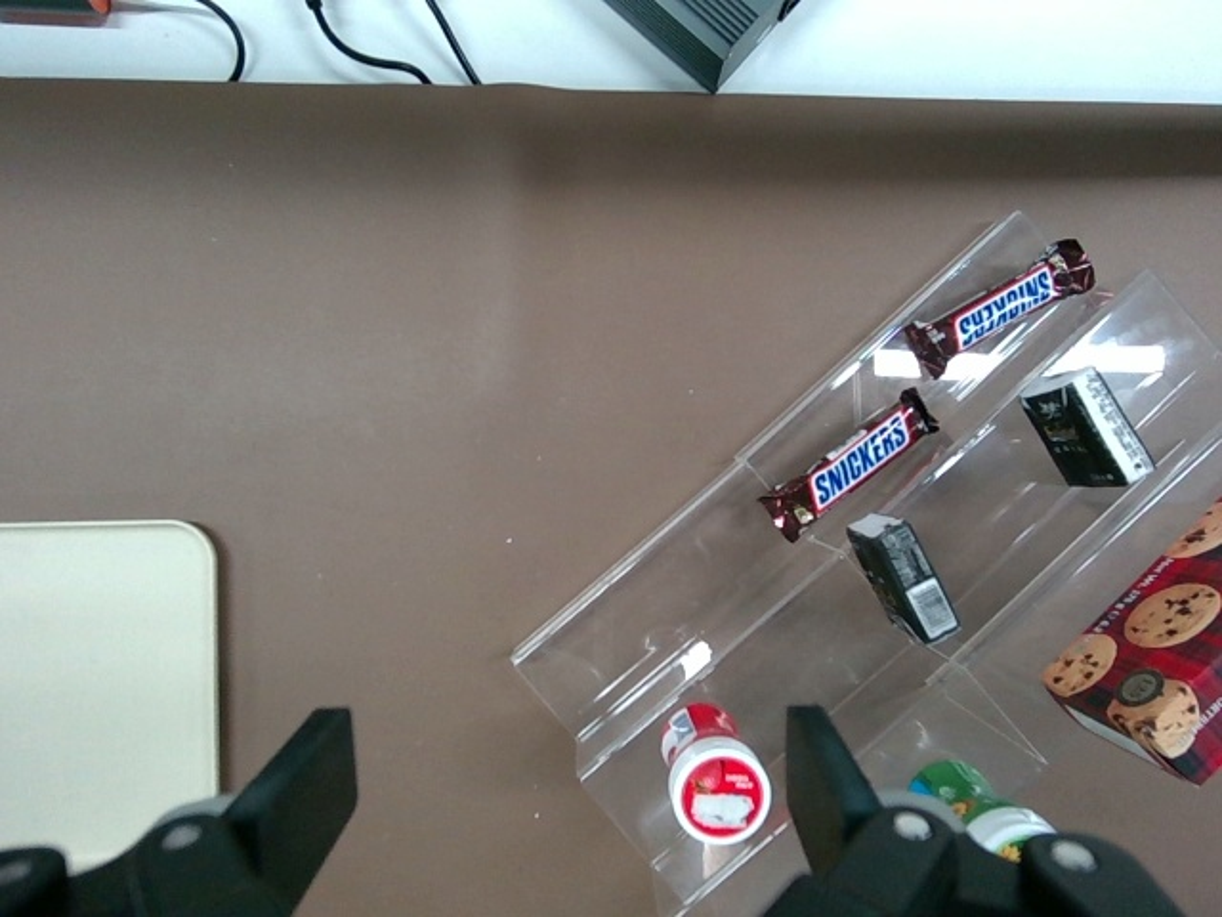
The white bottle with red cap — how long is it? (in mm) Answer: 82
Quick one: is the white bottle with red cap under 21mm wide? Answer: no
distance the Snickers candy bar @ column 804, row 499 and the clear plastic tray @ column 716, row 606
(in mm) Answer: 129
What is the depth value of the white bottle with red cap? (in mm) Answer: 388
